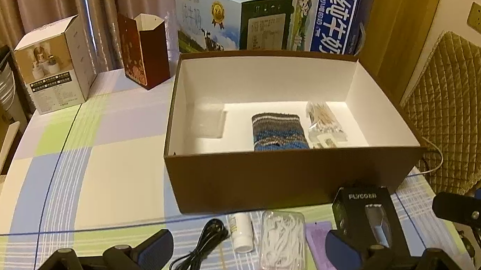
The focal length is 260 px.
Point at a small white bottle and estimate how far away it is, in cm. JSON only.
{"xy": [242, 233], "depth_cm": 32.0}
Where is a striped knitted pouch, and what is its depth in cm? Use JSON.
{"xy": [279, 131], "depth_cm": 43.4}
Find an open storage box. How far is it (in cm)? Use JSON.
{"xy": [285, 175], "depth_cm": 30.8}
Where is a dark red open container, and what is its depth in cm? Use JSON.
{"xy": [143, 48], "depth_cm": 45.6}
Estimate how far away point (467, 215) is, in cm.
12.7
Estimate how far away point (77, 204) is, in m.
0.35
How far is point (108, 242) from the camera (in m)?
0.32
